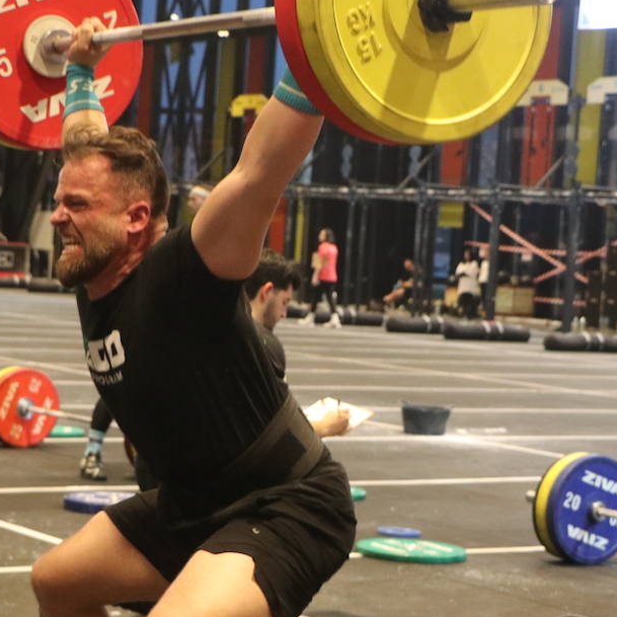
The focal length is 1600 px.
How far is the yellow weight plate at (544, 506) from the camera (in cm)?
558.6
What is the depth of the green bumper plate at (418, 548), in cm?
564.1
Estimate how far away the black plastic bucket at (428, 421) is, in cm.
938.3
